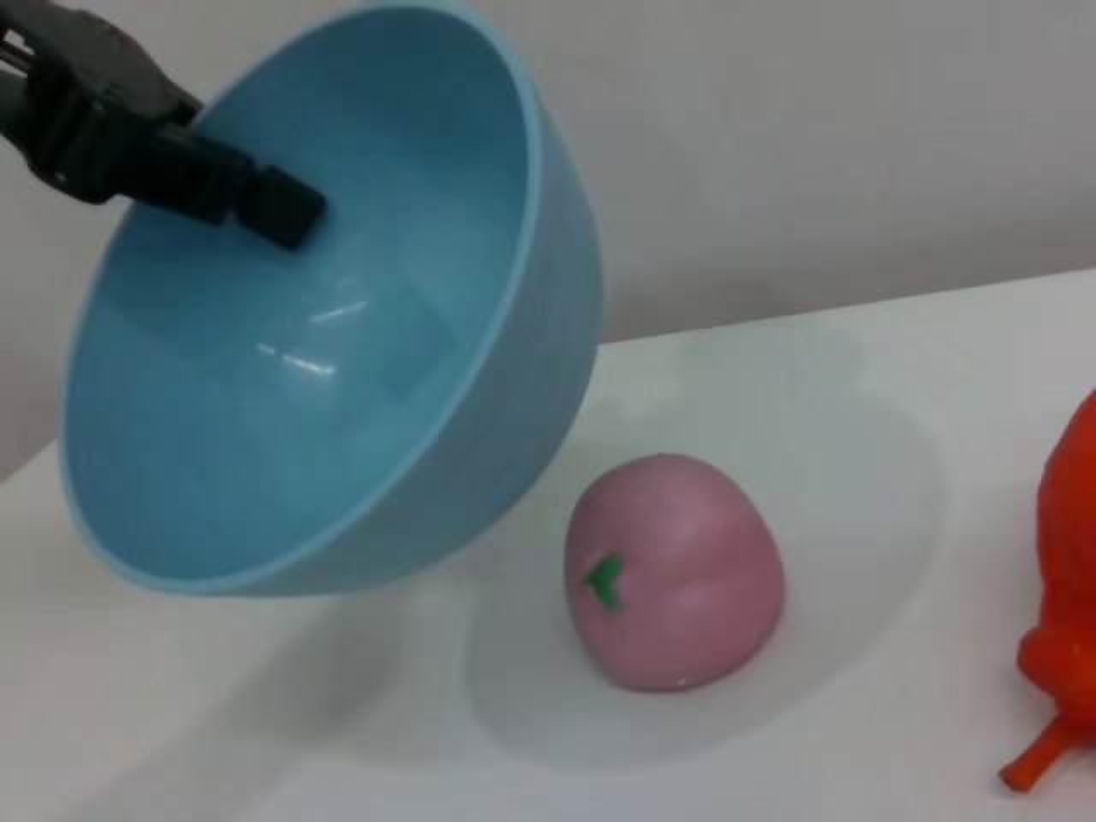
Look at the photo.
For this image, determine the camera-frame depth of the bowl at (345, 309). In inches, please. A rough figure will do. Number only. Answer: 13
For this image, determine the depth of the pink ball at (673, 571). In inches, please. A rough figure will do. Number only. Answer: 10
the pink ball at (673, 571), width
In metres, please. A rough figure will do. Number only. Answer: 0.06
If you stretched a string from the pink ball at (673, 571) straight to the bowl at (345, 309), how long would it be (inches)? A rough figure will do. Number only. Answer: 6
